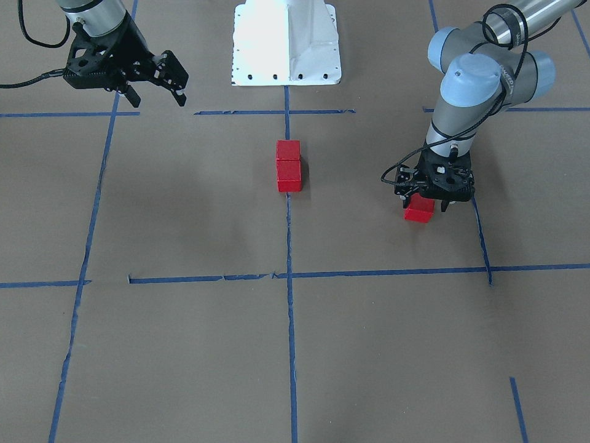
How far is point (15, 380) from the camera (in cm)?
73.9
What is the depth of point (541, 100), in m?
1.052
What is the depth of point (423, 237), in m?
0.883
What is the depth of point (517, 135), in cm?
100.7
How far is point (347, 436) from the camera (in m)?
0.724
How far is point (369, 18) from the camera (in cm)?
113.5
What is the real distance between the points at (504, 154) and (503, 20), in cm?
32.5
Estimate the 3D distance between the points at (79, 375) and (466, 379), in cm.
69.2
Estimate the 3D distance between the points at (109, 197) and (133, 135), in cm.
16.3
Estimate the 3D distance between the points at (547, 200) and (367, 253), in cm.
42.4
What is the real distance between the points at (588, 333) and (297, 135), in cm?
71.6
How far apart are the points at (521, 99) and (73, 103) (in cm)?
94.1
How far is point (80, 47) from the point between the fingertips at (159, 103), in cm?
17.0
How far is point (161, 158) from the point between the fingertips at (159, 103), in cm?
19.1
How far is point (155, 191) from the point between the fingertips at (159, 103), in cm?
20.9
